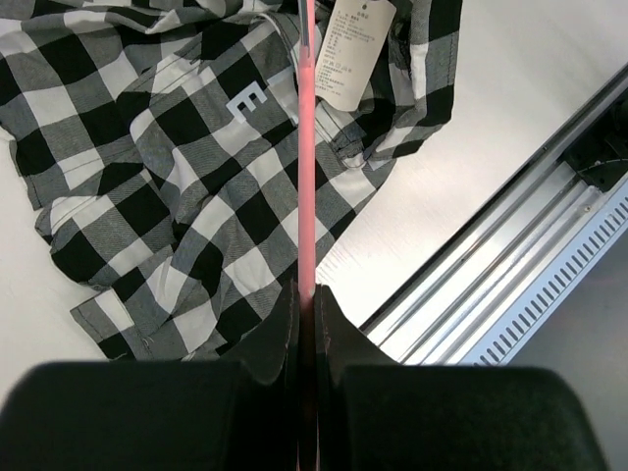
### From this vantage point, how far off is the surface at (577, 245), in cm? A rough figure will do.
approximately 45 cm

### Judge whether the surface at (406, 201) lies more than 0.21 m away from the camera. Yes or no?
yes

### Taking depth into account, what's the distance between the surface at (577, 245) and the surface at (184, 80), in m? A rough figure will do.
approximately 0.47 m

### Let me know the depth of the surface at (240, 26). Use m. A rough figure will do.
approximately 0.36 m

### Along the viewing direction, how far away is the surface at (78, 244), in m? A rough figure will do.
approximately 0.37 m

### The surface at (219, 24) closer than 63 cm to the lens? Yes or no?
yes

